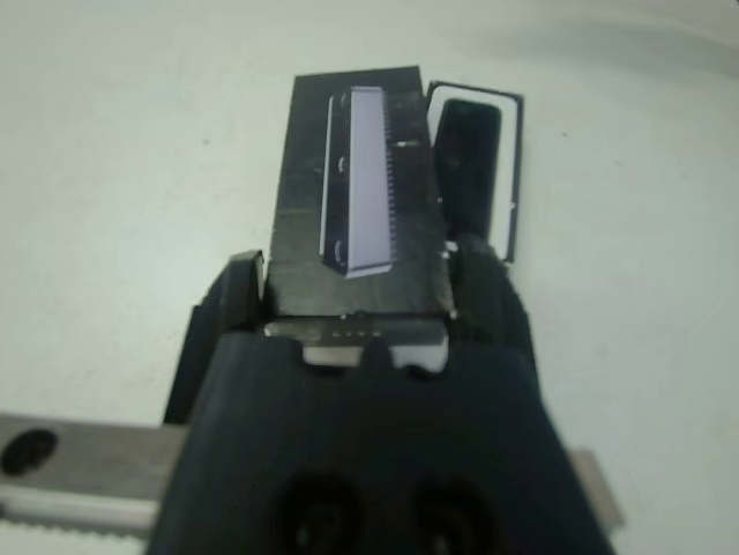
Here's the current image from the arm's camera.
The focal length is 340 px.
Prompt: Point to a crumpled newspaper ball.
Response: No crumpled newspaper ball in this image.

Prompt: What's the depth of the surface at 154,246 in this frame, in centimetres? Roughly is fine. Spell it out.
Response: Fifteen centimetres.

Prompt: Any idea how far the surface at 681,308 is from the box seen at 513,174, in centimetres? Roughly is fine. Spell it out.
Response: Nine centimetres.

